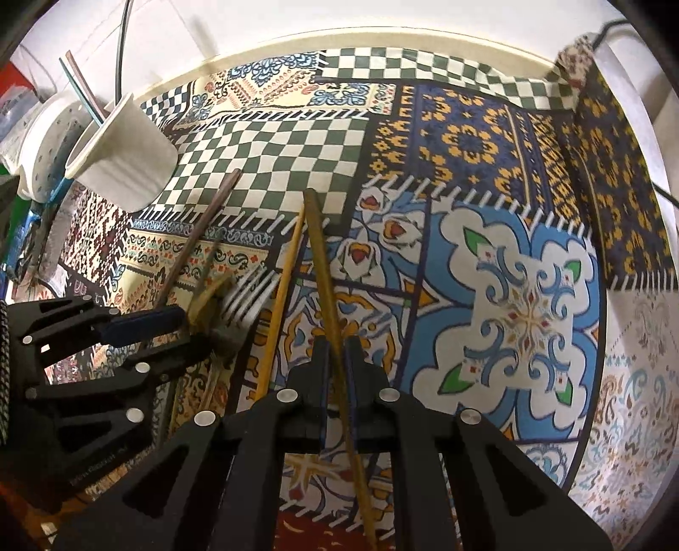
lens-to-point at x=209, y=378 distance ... 14 cm
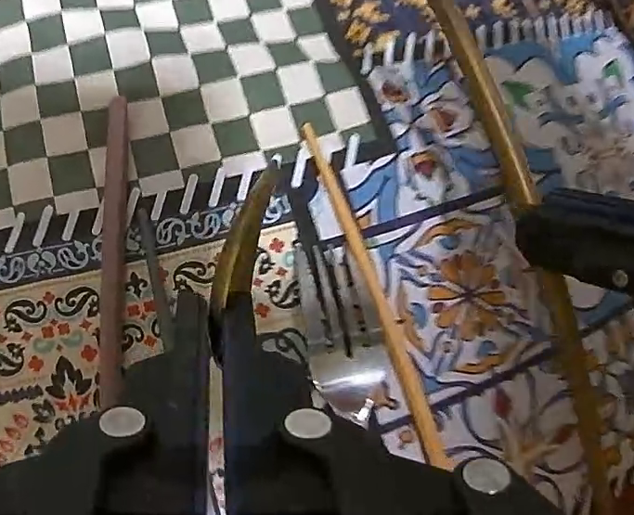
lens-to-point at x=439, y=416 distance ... 19 cm
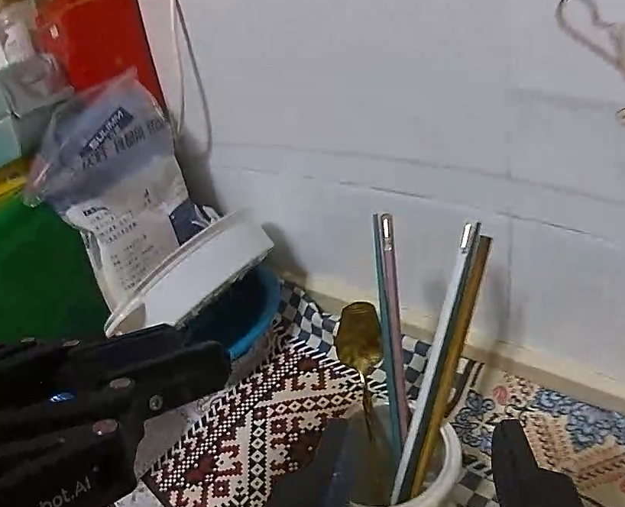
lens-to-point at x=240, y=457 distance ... 40 cm
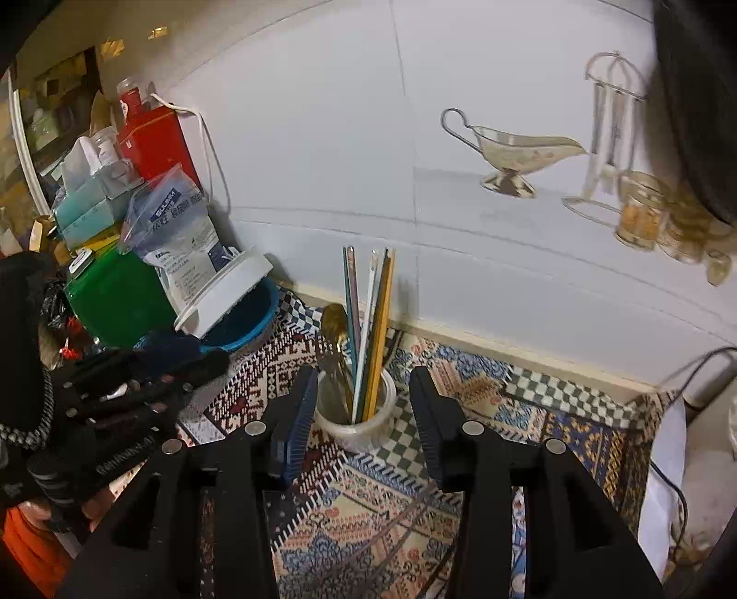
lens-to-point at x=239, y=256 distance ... 37 cm
